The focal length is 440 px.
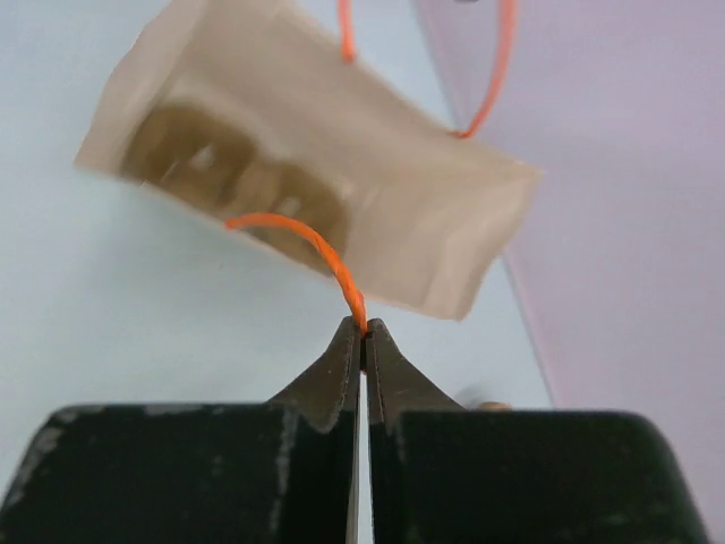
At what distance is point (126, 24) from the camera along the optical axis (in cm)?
43.4

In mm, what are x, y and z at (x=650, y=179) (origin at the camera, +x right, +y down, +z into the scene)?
(371, -126, 574)

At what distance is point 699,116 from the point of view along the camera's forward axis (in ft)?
1.714

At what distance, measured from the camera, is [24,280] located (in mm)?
347

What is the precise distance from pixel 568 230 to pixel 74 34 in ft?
2.139

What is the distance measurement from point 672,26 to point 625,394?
0.498 m

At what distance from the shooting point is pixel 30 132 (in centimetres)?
36.9

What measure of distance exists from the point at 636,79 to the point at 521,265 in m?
0.308

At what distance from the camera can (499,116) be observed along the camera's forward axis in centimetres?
70.6

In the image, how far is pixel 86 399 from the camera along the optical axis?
35.5 cm

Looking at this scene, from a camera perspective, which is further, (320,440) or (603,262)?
(603,262)

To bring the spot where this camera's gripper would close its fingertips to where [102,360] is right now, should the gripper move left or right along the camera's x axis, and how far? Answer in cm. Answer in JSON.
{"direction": "left", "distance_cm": 22.0}

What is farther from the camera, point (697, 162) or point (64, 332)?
point (697, 162)

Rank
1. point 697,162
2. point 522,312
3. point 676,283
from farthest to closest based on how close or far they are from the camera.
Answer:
point 522,312 > point 676,283 > point 697,162

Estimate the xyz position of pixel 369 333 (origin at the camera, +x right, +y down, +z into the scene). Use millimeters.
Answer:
(1, 16, 124)

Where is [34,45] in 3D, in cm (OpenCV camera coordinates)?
(-29.2, -20.1, 38.4)

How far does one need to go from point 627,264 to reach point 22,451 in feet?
2.309

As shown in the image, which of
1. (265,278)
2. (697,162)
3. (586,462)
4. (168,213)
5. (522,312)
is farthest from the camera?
(522,312)

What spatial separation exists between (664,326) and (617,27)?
40.0 cm

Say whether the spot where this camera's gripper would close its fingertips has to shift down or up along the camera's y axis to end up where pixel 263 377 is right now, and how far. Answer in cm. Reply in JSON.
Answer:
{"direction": "down", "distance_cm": 8.6}

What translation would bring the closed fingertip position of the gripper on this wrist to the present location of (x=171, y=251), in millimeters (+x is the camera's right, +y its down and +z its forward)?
(-184, -40, 267)

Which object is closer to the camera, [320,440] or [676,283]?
[320,440]

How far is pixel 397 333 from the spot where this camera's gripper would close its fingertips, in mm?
412

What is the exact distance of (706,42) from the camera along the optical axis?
1.652 ft

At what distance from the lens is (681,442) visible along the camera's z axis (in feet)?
2.046

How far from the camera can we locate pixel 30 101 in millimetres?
373

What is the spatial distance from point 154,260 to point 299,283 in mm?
149
